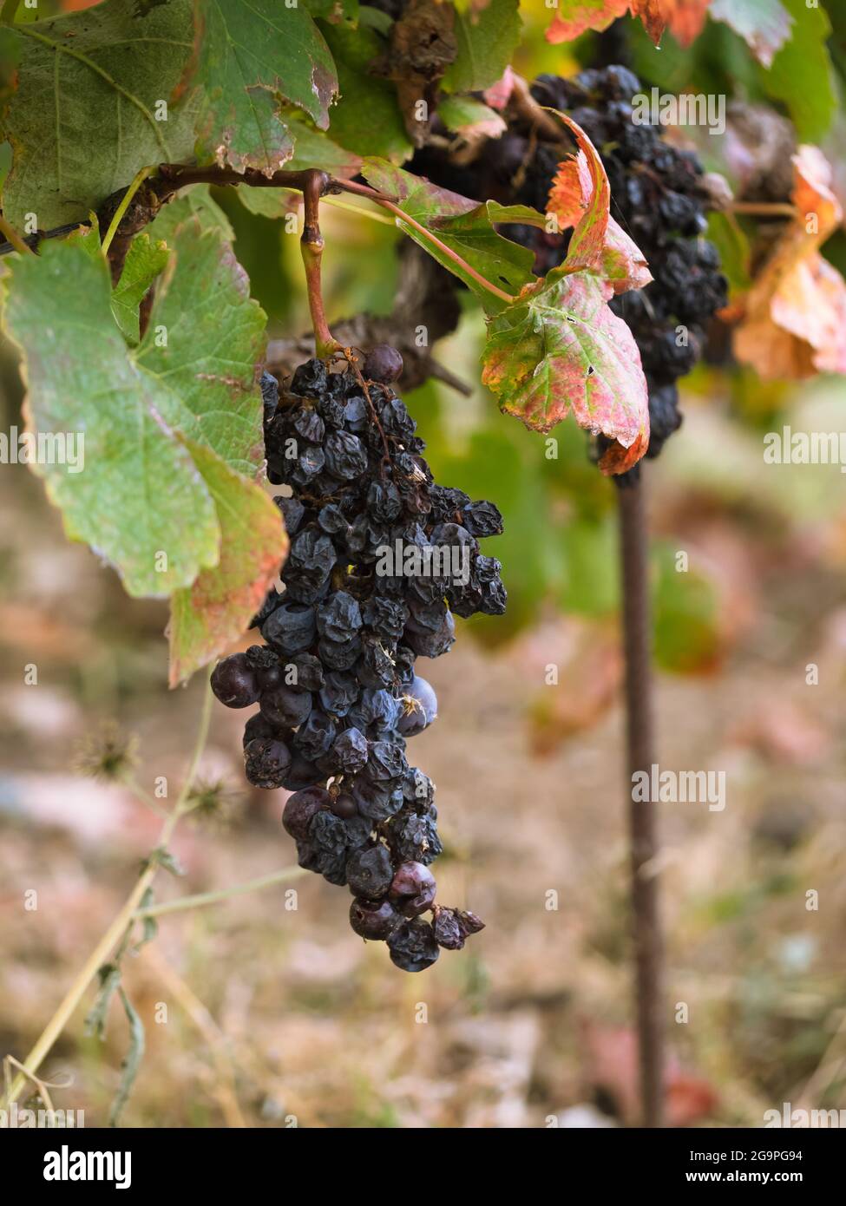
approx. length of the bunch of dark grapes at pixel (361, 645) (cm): 15.4
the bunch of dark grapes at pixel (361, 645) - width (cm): 7.4
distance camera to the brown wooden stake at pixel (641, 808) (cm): 82.7
